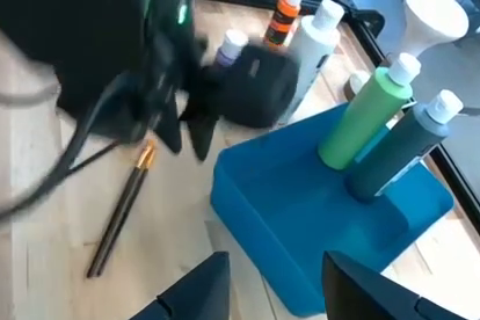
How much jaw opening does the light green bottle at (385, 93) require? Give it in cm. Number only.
4.7
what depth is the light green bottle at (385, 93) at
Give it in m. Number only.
0.407
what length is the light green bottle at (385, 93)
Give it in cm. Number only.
16.2
